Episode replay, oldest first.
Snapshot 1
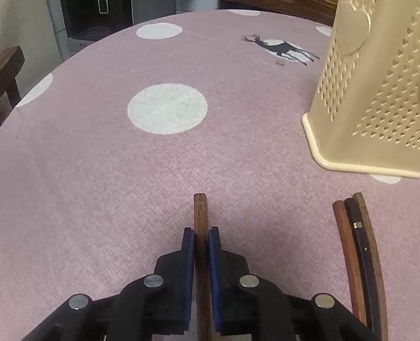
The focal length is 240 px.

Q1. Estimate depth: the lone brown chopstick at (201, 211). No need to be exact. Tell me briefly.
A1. I'd estimate 5 inches.

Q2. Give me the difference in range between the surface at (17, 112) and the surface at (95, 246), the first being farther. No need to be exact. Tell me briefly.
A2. by 3 inches

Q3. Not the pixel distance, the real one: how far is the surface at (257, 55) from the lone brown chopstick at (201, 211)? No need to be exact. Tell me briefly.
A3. Around 9 inches, point to point.

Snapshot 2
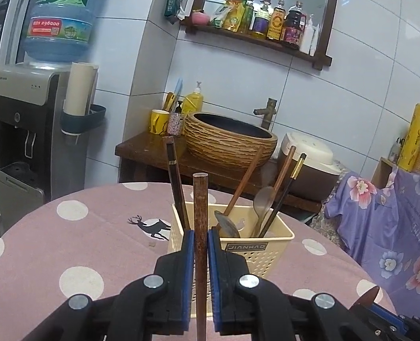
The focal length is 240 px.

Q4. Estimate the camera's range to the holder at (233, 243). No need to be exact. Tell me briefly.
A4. Somewhere near 10 inches.

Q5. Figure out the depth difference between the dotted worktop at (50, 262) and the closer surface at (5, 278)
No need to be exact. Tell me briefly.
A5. My estimate is 3 inches.

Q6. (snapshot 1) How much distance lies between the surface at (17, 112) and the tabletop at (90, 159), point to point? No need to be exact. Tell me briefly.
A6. I get 5 inches.

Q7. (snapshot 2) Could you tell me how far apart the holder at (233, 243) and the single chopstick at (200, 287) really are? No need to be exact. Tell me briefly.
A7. That's roughly 5 inches.

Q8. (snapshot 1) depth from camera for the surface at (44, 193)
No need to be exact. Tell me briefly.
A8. Estimated at 6 inches.

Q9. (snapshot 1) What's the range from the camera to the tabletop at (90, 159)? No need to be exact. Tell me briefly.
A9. It's roughly 6 inches from the lens.

